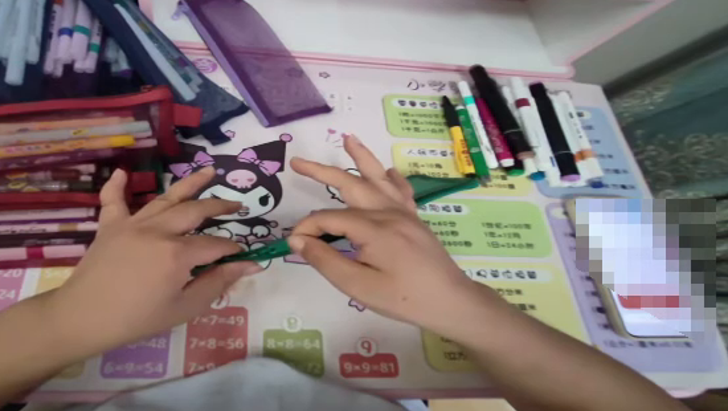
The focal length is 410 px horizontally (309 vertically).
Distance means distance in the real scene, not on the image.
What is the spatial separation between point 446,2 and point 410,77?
177mm

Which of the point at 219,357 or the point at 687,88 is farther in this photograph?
the point at 687,88

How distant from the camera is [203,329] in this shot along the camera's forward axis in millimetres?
306

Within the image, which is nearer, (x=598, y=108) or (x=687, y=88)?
(x=598, y=108)

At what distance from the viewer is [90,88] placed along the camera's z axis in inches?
11.52

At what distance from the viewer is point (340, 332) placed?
0.35 metres

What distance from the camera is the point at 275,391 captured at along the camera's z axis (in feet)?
0.98

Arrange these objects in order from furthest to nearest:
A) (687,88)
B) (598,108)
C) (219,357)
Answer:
(687,88), (598,108), (219,357)

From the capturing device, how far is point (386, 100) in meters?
0.45

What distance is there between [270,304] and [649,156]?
1.14m

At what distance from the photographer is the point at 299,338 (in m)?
0.34

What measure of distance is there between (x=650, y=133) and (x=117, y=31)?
1.21 m

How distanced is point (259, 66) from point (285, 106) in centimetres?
6.5

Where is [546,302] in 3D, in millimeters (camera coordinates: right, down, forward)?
(146, 109, 439)

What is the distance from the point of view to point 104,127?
25.5 centimetres

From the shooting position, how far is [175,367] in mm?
290

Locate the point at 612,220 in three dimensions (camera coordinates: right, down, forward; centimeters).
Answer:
(22.0, 1.4, 48.4)

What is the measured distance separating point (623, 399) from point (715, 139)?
3.338 ft

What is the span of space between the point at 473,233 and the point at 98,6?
1.428 feet

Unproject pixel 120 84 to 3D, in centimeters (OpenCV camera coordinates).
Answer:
(-22.2, -14.8, 32.4)

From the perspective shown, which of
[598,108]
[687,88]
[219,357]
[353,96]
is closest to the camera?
[219,357]

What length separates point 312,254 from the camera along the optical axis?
0.25 meters
